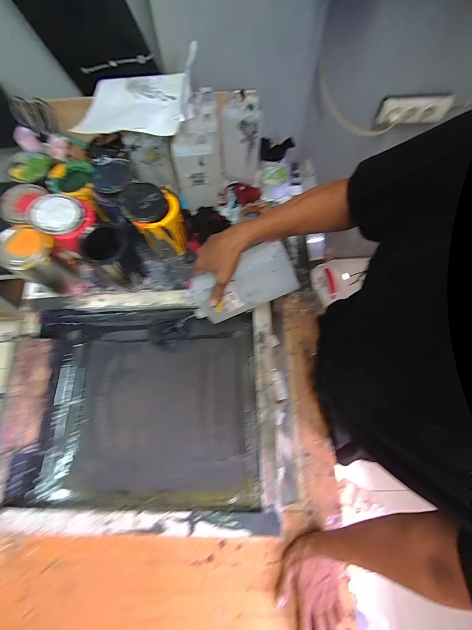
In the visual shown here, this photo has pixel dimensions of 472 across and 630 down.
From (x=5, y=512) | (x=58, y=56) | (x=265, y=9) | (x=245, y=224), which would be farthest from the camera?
(x=58, y=56)

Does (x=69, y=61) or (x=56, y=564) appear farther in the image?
(x=69, y=61)

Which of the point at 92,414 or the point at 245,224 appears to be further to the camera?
the point at 92,414

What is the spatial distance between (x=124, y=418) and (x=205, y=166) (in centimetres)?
58.9

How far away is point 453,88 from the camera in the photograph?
0.736 metres

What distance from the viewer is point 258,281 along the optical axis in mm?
490

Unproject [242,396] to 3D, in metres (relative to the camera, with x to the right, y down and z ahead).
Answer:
(0.014, 0.174, 0.566)

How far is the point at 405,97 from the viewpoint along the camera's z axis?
29.90 inches

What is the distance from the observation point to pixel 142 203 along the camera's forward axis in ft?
1.951

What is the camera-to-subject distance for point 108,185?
23.26 inches

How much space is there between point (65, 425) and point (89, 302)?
0.895 ft

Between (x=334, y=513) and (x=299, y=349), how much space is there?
1.090 ft

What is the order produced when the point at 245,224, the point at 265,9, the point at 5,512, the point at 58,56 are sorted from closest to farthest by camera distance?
1. the point at 245,224
2. the point at 5,512
3. the point at 265,9
4. the point at 58,56

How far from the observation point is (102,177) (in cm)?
59.4

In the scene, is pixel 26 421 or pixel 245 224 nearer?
pixel 245 224

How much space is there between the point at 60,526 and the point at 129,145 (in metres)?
0.772

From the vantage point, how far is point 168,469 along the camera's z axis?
530 millimetres

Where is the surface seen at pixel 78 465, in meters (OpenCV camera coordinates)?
(-0.329, 0.313, 0.556)

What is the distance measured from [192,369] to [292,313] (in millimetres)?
278

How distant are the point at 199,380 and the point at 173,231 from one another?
349 mm

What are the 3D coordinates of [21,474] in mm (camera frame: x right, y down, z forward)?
(-434, 321, 537)

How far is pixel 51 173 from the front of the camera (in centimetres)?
62.5

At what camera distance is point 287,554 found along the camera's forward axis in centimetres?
49.6
